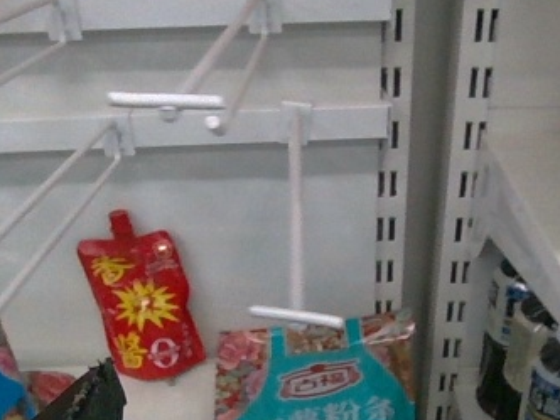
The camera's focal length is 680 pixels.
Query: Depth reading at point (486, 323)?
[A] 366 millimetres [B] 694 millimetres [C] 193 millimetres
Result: [B]
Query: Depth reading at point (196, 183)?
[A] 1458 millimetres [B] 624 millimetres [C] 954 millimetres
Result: [B]
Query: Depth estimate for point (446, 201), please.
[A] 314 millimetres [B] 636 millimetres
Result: [B]
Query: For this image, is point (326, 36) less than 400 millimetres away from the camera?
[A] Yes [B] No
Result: [B]
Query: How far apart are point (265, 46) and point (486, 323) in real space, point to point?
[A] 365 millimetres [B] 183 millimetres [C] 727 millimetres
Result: [A]
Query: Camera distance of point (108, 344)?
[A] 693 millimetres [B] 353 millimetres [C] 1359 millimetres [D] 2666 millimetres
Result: [A]
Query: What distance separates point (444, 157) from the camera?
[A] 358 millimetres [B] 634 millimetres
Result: [B]
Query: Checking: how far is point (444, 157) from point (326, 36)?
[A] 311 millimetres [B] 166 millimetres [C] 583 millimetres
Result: [B]
